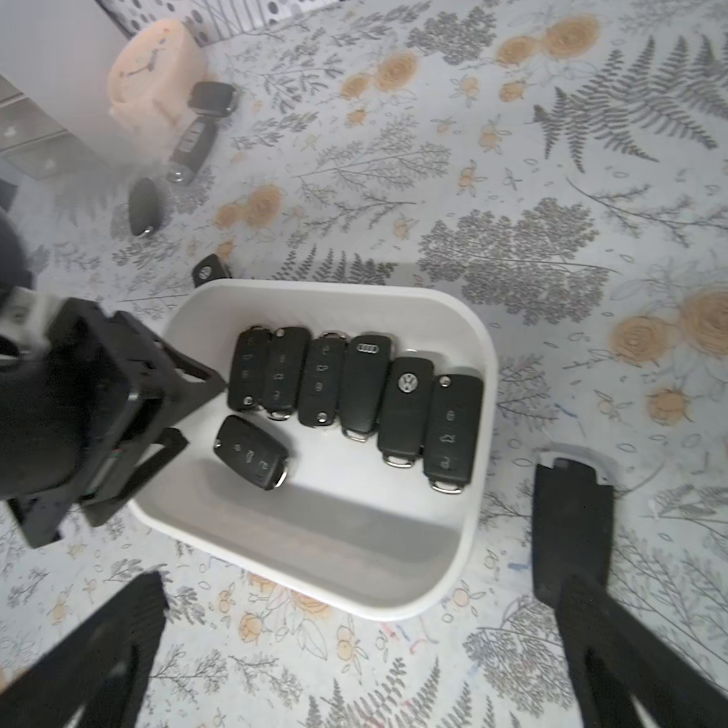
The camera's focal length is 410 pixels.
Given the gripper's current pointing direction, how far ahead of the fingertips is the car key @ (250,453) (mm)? 182 millimeters
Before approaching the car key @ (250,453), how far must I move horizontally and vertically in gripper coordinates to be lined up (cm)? left 8.3 centimeters and down 10.4 centimeters
